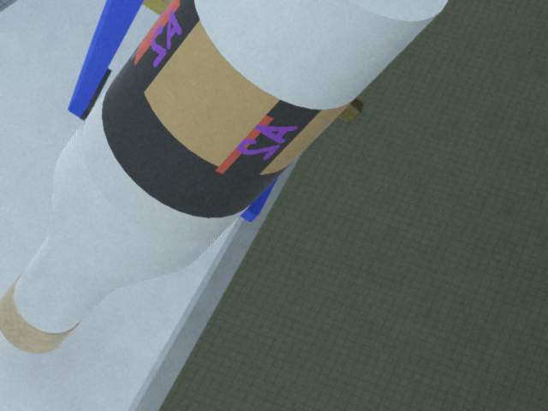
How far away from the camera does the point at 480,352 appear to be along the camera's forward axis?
1.450 metres

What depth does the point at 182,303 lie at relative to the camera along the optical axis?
0.507 meters

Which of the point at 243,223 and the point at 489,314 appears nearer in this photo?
the point at 243,223

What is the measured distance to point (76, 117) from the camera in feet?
1.889

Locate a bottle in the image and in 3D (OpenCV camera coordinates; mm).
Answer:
(195, 142), at (-23, -18, 342)

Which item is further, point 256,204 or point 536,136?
point 536,136

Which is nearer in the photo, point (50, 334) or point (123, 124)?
point (123, 124)

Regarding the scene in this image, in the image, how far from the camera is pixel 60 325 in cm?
44.9

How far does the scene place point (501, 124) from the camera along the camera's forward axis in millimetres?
1680

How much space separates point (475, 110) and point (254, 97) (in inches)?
55.46

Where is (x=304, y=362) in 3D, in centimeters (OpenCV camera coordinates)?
(3.7, 19.4, 144.8)

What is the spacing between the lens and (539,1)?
1836 mm

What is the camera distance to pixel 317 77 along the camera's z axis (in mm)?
318

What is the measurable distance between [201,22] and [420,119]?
1389 millimetres

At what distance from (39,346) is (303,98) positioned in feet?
0.618

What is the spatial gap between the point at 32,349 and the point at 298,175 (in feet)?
3.878

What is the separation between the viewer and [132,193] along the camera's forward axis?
0.364 m

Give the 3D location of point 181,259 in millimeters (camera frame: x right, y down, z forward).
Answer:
(-31, 18, 392)
